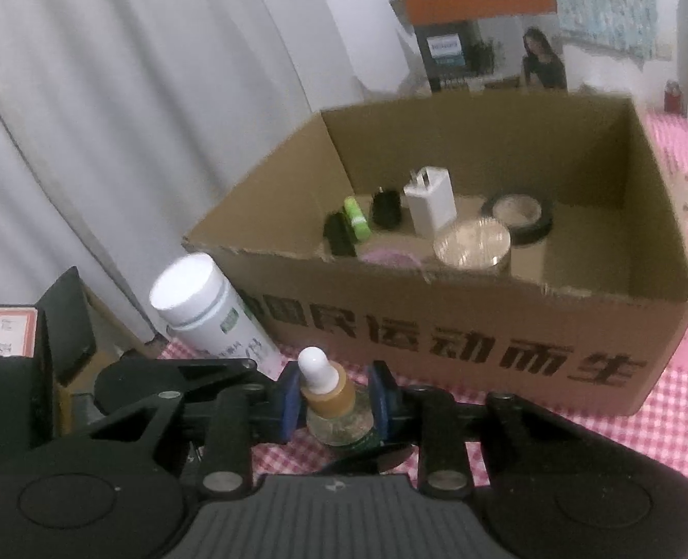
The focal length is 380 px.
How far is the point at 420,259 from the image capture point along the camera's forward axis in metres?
0.323

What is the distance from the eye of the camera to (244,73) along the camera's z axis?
1134mm

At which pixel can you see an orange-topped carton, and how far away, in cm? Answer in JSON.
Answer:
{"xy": [482, 14], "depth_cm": 79.6}

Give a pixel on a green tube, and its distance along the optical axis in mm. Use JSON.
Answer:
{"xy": [356, 219], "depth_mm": 365}

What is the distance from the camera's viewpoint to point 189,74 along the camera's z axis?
3.325ft

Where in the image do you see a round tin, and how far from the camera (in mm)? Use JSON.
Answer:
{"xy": [472, 247], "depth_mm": 249}

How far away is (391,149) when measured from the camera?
1.182 ft

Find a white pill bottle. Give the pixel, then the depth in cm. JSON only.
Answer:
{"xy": [207, 310], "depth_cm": 22.4}

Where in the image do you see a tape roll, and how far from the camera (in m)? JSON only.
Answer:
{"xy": [519, 213], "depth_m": 0.303}

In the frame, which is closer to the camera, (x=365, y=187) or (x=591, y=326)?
(x=591, y=326)

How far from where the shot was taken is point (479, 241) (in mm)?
250

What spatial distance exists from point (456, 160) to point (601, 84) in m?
1.460

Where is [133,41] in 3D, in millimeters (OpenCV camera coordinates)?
(-619, -701, 849)

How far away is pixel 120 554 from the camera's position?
0.036 metres

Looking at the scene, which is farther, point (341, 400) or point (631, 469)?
point (341, 400)

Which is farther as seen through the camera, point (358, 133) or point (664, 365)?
point (358, 133)

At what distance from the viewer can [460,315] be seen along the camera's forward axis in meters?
0.170

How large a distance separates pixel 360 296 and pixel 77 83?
3.569 feet

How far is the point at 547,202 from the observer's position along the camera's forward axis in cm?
29.7

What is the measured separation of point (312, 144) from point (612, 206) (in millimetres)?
288

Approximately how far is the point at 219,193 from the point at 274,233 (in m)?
1.039

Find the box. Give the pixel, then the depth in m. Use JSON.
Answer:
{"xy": [441, 334], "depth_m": 0.189}

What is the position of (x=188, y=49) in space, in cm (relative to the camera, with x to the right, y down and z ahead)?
(-48.2, -71.7, 97.8)
